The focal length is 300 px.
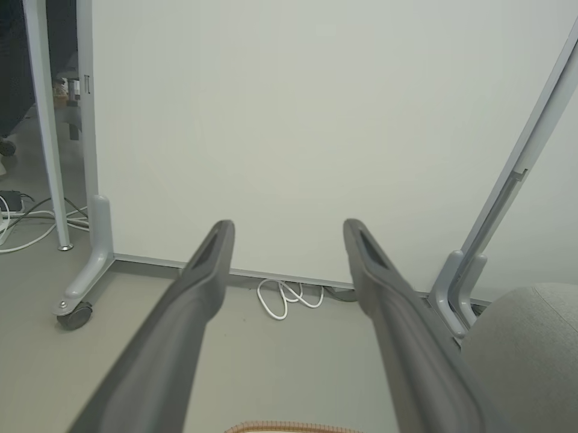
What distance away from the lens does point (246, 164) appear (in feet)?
2.233

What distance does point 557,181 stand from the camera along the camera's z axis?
71.9 cm

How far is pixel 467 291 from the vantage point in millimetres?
876

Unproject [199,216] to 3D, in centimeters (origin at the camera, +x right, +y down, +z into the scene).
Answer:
(-22.1, -0.1, 74.0)

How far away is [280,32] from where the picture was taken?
0.558 m

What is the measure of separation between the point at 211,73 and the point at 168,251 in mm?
458

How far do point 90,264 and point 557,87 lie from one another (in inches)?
46.31

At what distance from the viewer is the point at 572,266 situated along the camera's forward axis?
2.803ft

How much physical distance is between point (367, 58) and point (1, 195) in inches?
44.86

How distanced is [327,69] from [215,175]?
1.114 ft

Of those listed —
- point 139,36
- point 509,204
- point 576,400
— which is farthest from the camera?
point 509,204

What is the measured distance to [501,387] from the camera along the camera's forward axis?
51.5 cm

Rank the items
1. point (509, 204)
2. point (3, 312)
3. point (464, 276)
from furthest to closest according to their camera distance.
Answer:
point (464, 276)
point (509, 204)
point (3, 312)

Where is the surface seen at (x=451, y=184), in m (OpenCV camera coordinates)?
(0.410, -0.079, 0.721)

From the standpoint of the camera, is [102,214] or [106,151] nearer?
[106,151]

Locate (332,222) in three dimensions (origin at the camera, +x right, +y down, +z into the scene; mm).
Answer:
(115, 17, 760)

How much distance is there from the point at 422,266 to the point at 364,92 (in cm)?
51.8

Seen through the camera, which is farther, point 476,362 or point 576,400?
point 476,362

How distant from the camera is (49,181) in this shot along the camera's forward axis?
2.608ft

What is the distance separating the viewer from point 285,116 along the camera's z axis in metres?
0.633

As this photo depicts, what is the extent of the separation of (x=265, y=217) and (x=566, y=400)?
640mm

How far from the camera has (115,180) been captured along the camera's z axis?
69.1 cm

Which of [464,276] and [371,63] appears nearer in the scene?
[371,63]
